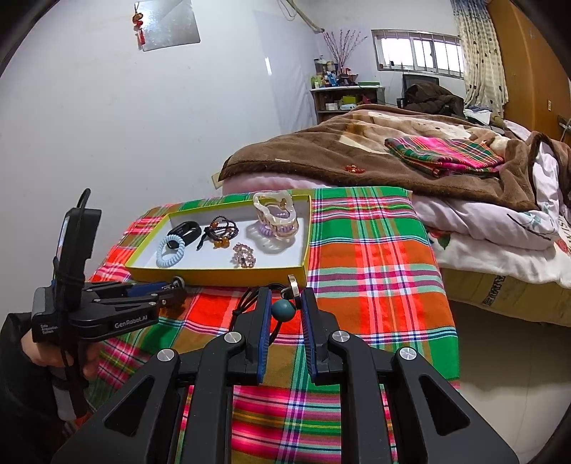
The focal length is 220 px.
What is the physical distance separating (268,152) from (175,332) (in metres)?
0.51

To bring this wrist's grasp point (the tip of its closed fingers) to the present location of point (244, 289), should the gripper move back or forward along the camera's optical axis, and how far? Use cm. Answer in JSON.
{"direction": "forward", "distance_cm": 11.9}

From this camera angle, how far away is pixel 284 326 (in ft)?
0.66

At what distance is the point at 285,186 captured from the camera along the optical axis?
514 mm

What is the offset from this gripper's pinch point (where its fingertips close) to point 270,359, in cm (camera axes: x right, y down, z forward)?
(-1.3, 7.1, 4.7)

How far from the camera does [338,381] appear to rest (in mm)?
67

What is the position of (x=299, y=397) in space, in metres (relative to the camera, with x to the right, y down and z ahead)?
(0.013, 0.127, 0.144)

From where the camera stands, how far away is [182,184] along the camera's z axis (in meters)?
1.09

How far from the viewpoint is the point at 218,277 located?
0.790ft

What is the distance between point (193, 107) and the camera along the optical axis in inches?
39.07

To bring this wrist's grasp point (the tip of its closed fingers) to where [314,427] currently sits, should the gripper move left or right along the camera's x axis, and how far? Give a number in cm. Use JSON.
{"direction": "right", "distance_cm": 2.2}

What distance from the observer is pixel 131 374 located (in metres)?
0.17

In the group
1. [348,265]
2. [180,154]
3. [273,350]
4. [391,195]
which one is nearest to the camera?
[273,350]

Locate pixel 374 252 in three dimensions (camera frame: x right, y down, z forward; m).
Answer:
(0.111, 0.015, 0.252)

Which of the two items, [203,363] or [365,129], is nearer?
[203,363]

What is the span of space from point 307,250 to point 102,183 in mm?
986

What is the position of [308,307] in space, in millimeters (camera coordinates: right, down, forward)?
(12, 32, 100)

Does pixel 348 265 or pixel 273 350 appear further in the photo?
pixel 348 265

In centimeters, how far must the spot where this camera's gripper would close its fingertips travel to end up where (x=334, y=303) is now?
9.6

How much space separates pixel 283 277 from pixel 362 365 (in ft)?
0.55

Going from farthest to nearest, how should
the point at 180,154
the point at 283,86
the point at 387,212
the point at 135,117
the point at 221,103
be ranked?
the point at 283,86
the point at 221,103
the point at 180,154
the point at 135,117
the point at 387,212

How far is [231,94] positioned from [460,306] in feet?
5.16

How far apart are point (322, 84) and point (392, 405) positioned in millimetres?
2543

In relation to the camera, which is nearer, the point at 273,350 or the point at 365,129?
the point at 273,350

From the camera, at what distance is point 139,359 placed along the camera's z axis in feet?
0.61

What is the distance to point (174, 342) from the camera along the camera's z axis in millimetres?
201

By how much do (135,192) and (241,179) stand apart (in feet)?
2.20
